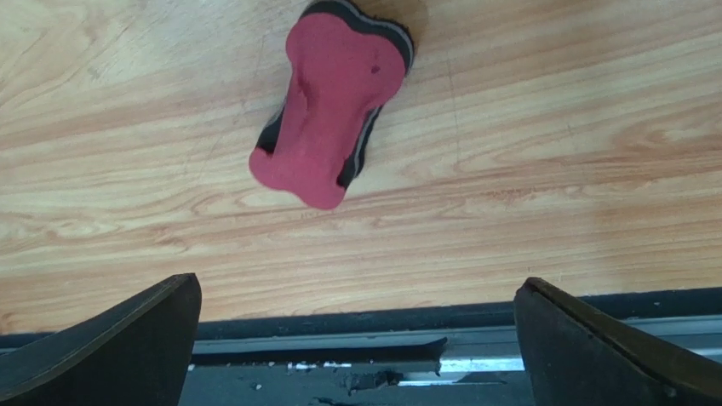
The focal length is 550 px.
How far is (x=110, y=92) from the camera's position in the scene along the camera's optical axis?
219 mm

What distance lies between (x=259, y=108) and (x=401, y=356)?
15.0 cm

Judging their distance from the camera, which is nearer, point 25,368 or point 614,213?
point 25,368

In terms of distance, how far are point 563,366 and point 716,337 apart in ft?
0.53

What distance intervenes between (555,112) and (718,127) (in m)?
0.05

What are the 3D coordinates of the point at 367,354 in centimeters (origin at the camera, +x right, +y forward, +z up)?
(0.3, 29.2, -8.1)

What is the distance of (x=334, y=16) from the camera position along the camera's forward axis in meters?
0.16

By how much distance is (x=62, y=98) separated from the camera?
22.6cm

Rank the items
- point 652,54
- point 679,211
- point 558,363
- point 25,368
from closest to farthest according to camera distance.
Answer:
point 25,368, point 558,363, point 652,54, point 679,211

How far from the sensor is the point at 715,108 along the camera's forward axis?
17.3cm

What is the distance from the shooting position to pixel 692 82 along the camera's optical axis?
0.17m

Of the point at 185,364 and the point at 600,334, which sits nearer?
the point at 600,334

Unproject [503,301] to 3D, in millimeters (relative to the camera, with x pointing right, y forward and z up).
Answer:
(64, 246, -45)

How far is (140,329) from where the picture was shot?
0.11m

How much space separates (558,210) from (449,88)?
6.5 cm

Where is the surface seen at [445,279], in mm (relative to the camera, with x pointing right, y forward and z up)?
(38, 245, -34)

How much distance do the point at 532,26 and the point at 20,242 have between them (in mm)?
279

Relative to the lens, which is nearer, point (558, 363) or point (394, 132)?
point (558, 363)

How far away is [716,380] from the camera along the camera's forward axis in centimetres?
7.4

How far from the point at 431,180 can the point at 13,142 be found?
19.0 cm

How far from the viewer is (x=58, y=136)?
0.788 ft

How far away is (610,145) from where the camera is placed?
0.619 feet

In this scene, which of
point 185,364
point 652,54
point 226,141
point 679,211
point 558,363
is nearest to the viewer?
point 558,363
